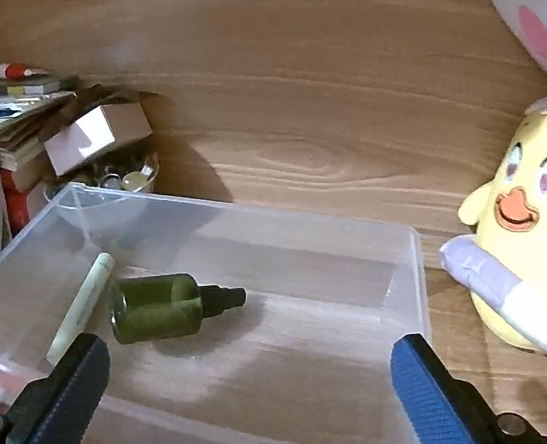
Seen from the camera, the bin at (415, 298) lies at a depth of 8.6 inches.
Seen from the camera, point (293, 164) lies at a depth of 14.7 inches.
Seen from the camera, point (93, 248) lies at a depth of 12.6 inches.
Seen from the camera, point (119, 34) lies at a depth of 13.0 inches.
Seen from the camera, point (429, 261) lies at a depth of 13.7 inches.
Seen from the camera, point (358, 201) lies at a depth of 15.0 inches.
